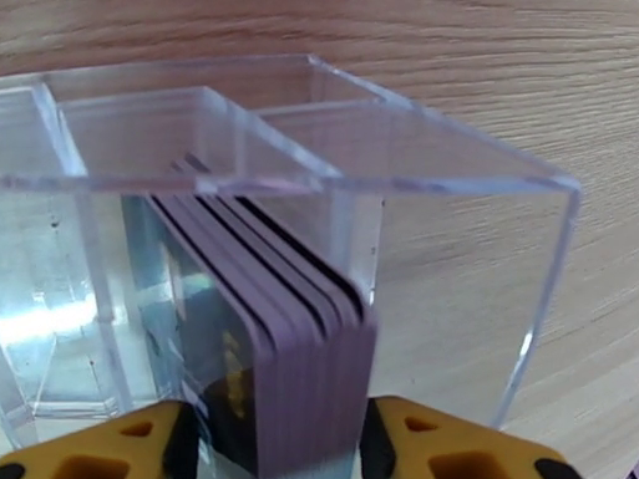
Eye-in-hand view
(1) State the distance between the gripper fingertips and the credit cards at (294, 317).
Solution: 3.8 cm
